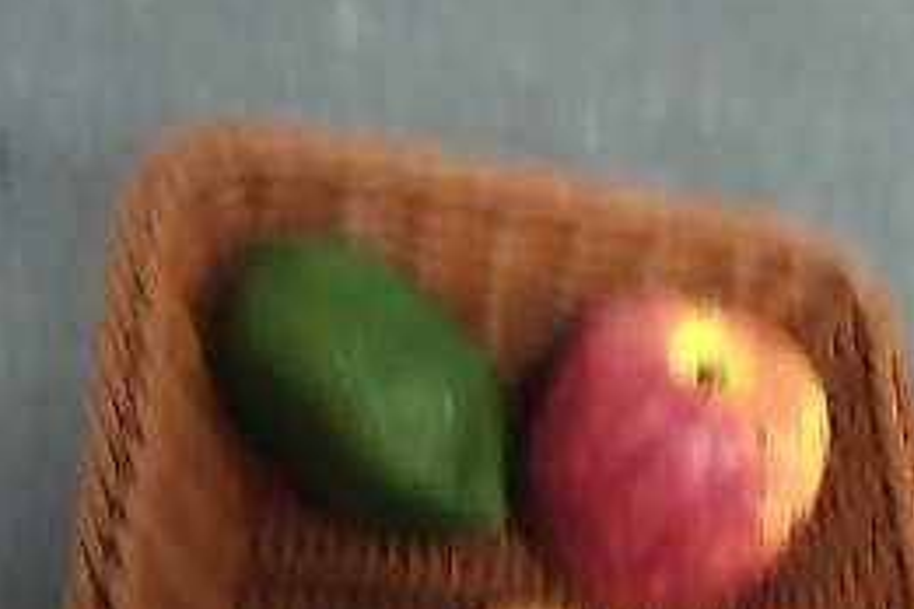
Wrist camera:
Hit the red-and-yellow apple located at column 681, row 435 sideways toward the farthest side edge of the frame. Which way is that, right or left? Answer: Left.
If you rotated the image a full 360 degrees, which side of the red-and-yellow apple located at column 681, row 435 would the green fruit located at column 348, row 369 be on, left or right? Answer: Left.
